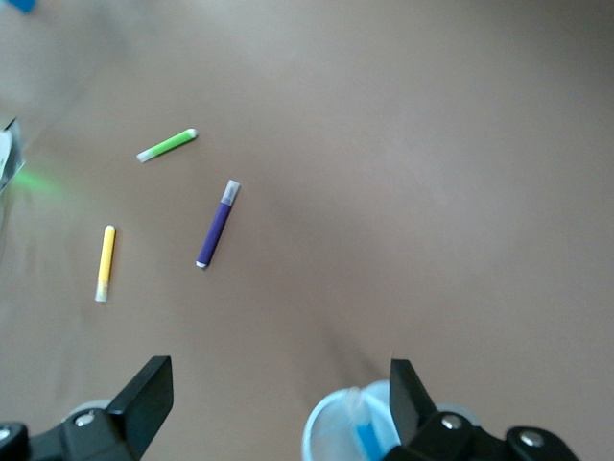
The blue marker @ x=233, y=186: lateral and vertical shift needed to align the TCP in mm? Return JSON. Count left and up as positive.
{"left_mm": 95, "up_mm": 81}
